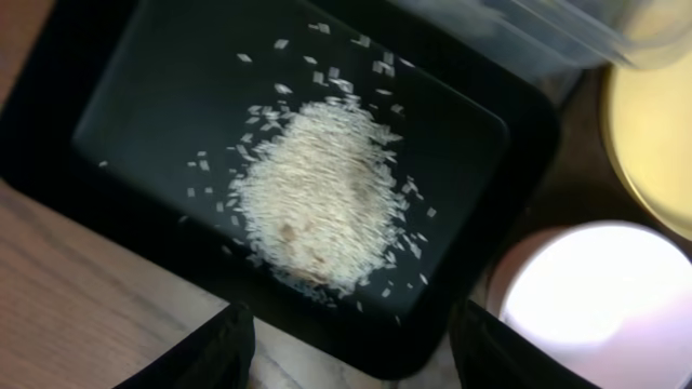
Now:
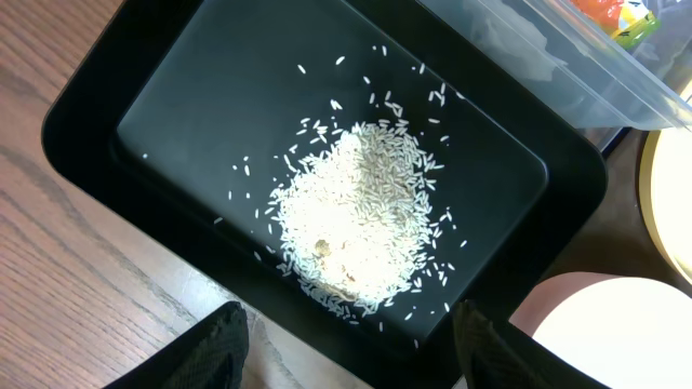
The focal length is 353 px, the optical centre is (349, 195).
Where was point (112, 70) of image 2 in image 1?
[53, 81]
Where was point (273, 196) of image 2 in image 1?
[232, 187]
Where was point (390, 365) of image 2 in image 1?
[372, 344]
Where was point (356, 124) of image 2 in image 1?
[303, 105]
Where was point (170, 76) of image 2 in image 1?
[116, 81]
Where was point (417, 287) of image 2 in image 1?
[391, 263]
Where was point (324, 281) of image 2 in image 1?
[295, 266]
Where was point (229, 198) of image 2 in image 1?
[189, 195]
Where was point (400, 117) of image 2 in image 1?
[351, 93]
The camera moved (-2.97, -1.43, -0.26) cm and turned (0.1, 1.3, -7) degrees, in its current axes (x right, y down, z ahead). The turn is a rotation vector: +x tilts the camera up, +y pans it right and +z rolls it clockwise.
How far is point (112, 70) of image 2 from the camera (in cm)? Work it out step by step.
Same point in image 1: (53, 81)
Lens distortion: small
Without the rotation = (53, 81) rotated by (-0.1, -1.3, 7) degrees = (56, 43)
Parallax in x = 56 - 112 = -56 px
Pixels from centre = 56 - 349 = -293 px
Depth = (focal length * move right - pixels from centre * move ahead) / parallax = (353 * (-2.97) - (-293) * (-0.26)) / (-56) = (-1048.41 - 76.18) / (-56) = -1124.59 / (-56) = 20.1 cm
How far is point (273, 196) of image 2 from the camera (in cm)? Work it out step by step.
Same point in image 1: (232, 187)
Lens distortion: small
Without the rotation = (232, 187) rotated by (-0.1, -1.3, 7) degrees = (225, 173)
Parallax in x = 225 - 273 = -48 px
Pixels from centre = 225 - 349 = -124 px
Depth = (focal length * move right - pixels from centre * move ahead) / parallax = (353 * (-2.97) - (-124) * (-0.26)) / (-48) = (-1048.41 - 32.24) / (-48) = -1080.65 / (-48) = 22.5 cm
